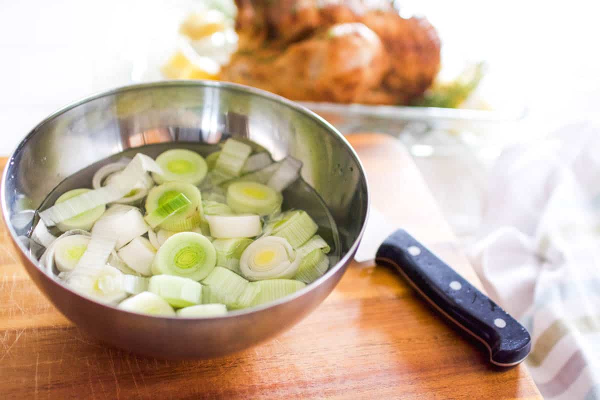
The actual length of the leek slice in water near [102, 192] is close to 73 mm.
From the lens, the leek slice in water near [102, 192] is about 512 mm away.
